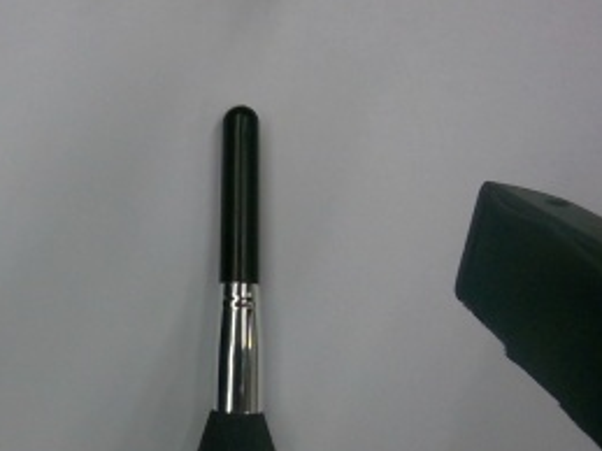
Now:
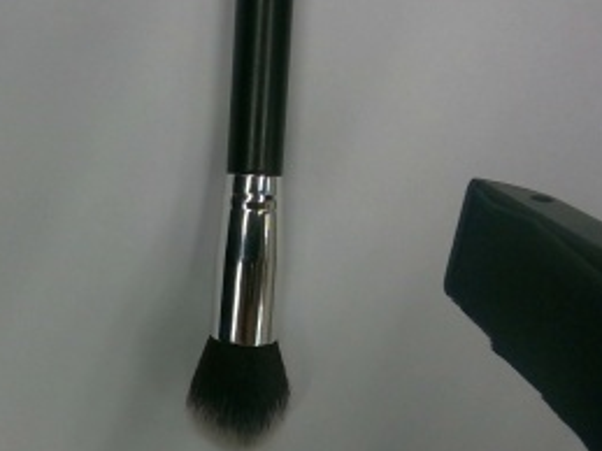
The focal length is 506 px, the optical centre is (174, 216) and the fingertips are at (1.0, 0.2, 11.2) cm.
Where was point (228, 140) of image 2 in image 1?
[219, 260]
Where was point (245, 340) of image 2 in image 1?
[237, 410]
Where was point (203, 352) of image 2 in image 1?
[206, 423]
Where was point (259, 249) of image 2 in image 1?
[246, 339]
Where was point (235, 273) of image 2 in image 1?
[228, 357]
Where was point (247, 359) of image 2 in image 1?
[239, 423]
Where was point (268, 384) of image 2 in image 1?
[256, 445]
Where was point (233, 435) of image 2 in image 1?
out of view
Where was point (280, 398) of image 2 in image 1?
out of view
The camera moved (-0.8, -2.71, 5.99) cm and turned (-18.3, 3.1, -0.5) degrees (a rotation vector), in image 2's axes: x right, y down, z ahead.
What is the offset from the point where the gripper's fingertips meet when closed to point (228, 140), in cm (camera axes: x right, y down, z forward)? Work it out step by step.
Same point in image 1: (219, 260)
Lens distortion: small
With the camera's turn undone = (219, 260) rotated by (18.3, -3.1, 0.5) degrees = (192, 96)
Disparity in y = 96 − 140 = -44 px
Pixels from centre = 96 − 216 = -120 px
Depth = (focal length × move down − pixels from centre × move ahead) / disparity = (506 × (-2.71) − (-120) × 5.99) / (-44) = (-1371.26 − (-718.8)) / (-44) = -652.46 / (-44) = 14.8 cm
Right of the camera = (x − centre x) × depth / focal length = (228 − 174) × 14.8 / 506 = 1.6 cm
Down from the camera = (y − centre y) × depth / focal length = (140 − 216) × 14.8 / 506 = -2.2 cm
Offset = (right, down, depth) − fingertips = (1.6, -2.2, 14.8) − (1.0, 0.2, 11.2) = (0.6, -2.4, 3.6) cm
Between the fingers? no
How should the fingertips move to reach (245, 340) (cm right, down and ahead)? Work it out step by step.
Same point in image 1: (237, 410)
Lens distortion: small
With the camera's turn undone = (237, 410) rotated by (18.3, -3.1, 0.5) degrees = (205, 240)
Disparity in y = 240 − 340 = -100 px
Pixels from centre = 240 − 216 = 24 px
Depth = (focal length × move down − pixels from centre × move ahead) / disparity = (506 × (-2.71) − 24 × 5.99) / (-100) = (-1371.26 − 143.76) / (-100) = -1515.02 / (-100) = 15.2 cm
Right of the camera = (x − centre x) × depth / focal length = (245 − 174) × 15.2 / 506 = 2.1 cm
Down from the camera = (y − centre y) × depth / focal length = (340 − 216) × 15.2 / 506 = 3.7 cm
Offset = (right, down, depth) − fingertips = (2.1, 3.7, 15.2) − (1.0, 0.2, 11.2) = (1.1, 3.5, 4.0) cm
Between the fingers? no
